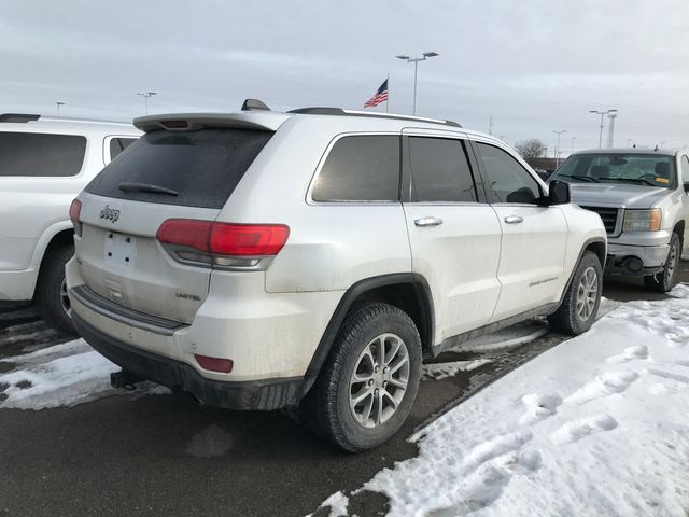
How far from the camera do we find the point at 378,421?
3.17m

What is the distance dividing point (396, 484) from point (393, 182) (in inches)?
63.2

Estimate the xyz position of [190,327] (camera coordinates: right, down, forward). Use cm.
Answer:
(-69, 31, 258)

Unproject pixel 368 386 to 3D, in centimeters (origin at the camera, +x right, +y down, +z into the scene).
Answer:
(13, 68, 310)

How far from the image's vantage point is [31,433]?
3312mm

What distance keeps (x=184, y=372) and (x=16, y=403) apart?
1759 millimetres

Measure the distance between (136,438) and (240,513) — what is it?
0.97 metres

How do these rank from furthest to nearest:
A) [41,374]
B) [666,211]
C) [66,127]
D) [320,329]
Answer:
[666,211] > [66,127] > [41,374] > [320,329]

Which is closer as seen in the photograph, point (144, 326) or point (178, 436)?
point (144, 326)

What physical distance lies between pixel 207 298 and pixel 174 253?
0.29m

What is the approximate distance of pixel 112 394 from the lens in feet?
12.6

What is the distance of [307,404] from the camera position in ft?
9.73

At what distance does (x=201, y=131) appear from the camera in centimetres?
304

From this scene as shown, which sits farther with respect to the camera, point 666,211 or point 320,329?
point 666,211

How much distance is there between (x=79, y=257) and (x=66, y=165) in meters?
1.96

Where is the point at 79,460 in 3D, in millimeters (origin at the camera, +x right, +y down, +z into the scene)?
(-1405, 1069, 3055)

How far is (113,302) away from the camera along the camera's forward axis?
3.07 metres

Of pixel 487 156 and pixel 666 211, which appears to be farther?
pixel 666 211

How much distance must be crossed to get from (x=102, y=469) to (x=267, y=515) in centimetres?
96

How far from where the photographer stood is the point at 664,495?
106 inches

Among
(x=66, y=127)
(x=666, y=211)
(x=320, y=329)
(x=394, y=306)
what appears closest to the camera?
(x=320, y=329)

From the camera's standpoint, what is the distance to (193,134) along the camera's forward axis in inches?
121

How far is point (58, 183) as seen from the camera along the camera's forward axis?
4836mm
